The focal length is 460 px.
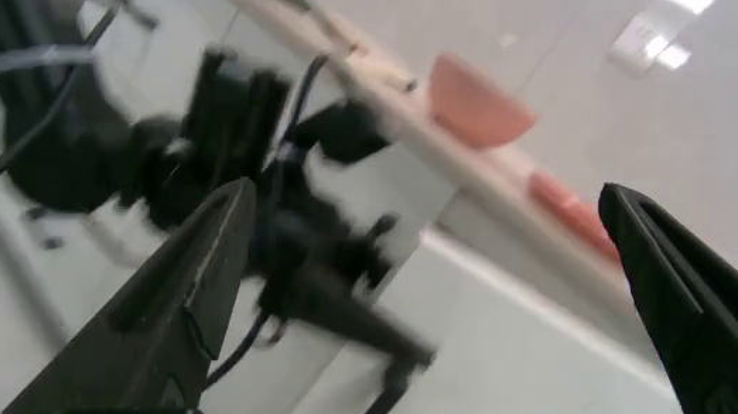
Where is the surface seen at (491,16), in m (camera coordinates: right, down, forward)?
(0.273, -0.426, 1.010)

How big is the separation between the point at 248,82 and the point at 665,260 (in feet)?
0.82

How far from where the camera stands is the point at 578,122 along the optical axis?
3.002 feet

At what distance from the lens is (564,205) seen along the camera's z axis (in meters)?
0.44

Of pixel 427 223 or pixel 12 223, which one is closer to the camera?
pixel 427 223

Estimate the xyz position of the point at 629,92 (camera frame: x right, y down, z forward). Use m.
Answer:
(0.508, -0.223, 0.865)

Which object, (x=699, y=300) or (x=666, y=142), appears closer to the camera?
(x=699, y=300)

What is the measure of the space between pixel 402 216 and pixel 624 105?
25.34 inches

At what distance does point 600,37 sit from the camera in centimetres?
89.1

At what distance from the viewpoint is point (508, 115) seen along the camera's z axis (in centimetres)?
47.9

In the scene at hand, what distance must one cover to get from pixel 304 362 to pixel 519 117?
1.213 feet

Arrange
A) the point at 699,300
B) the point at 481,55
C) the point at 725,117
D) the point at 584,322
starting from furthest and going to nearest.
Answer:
1. the point at 481,55
2. the point at 725,117
3. the point at 584,322
4. the point at 699,300

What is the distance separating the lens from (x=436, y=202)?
0.46 meters

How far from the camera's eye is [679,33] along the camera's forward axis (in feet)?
2.69

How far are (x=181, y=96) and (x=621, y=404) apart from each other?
643mm

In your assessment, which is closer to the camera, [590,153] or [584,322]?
[584,322]

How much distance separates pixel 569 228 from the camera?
42.5cm

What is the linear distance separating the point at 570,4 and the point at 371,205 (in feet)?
2.37

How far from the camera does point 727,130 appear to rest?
2.565 ft

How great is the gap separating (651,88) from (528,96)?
0.23 metres

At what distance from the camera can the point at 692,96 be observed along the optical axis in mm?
810

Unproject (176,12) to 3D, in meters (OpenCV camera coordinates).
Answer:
(-0.273, -0.278, 0.669)

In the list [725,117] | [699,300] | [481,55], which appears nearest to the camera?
[699,300]
